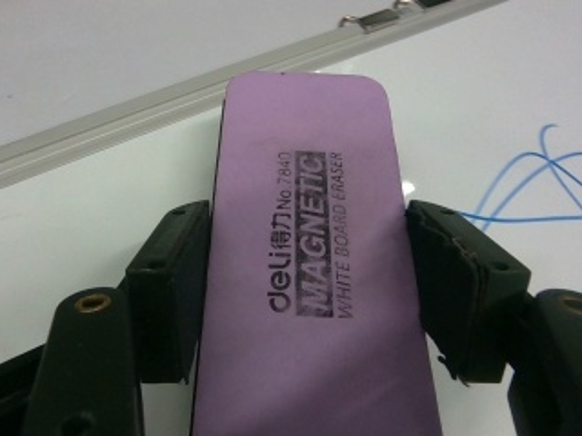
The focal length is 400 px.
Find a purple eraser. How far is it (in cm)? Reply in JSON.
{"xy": [315, 367], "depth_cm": 7.6}
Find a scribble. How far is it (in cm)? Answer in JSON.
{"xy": [553, 166], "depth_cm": 14.5}
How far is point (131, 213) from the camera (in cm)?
13.1
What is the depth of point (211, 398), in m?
0.073
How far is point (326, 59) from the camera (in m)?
0.167
